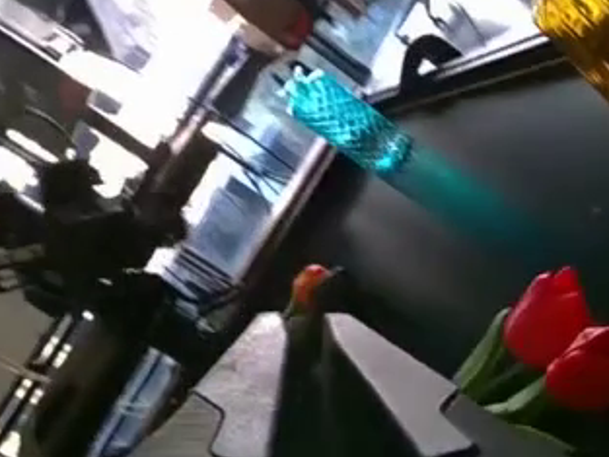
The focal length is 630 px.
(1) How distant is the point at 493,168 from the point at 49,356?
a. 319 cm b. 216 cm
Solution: a.
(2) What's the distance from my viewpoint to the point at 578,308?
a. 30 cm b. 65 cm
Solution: a.
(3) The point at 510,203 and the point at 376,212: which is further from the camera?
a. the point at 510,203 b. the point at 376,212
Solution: b.
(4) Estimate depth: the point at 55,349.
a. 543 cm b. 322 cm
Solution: b.
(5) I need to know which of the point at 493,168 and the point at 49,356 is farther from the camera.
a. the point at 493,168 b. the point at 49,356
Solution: b.
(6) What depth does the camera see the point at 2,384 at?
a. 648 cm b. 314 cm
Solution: b.
